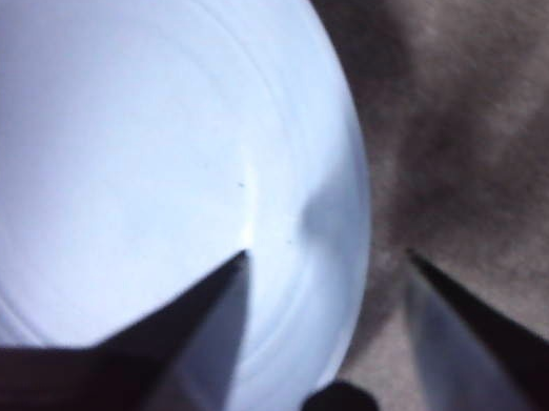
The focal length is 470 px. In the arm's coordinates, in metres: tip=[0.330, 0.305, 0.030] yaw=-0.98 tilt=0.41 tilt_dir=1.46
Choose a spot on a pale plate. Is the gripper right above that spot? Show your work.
Pale plate: pixel (176, 131)
Going straight down, the gripper lands at: (333, 261)
Offset right in the picture: about -0.057 m
Offset up in the picture: about 0.035 m
Picture right, in the arm's axes = (cos(yaw), sin(yaw)) = (cos(-0.98), sin(-0.98)) = (0.557, -0.830)
Picture up, in the arm's axes = (-sin(yaw), cos(yaw)) = (0.830, 0.557)
Move = offset right * picture right + offset up * picture up = -0.057 * (0.557, -0.830) + 0.035 * (0.830, 0.557) = (-0.003, 0.067) m
Target = tip + move = (0.330, 0.305) + (-0.003, 0.067) = (0.327, 0.372) m
Distance to move = sqrt((-0.003)^2 + 0.067^2) = 0.067 m
Lined up (within 0.02 m)? 0.067 >= 0.02, so no
